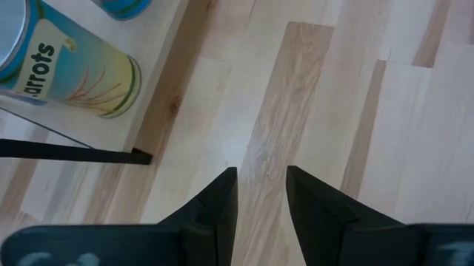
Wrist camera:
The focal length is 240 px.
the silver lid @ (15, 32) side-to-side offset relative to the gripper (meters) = left by 0.138
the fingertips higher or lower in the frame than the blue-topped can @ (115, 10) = lower
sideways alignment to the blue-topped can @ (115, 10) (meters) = left by 0.132
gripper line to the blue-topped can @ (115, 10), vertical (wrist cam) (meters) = up by 0.091
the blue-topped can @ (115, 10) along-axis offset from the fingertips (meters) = 0.165
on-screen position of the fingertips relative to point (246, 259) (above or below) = above
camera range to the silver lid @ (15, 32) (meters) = 0.136
